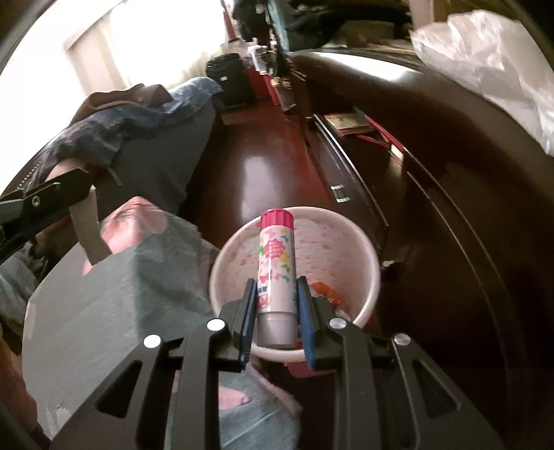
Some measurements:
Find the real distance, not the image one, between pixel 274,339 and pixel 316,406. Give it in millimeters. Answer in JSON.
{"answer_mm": 488}
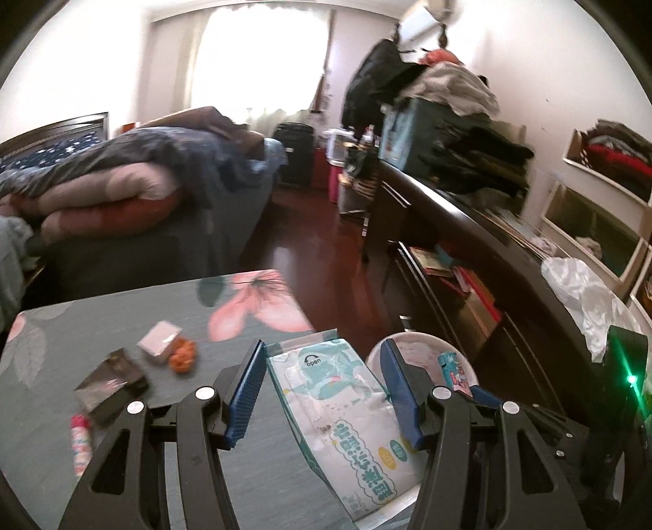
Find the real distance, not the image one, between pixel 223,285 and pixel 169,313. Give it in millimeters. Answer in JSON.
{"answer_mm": 99}
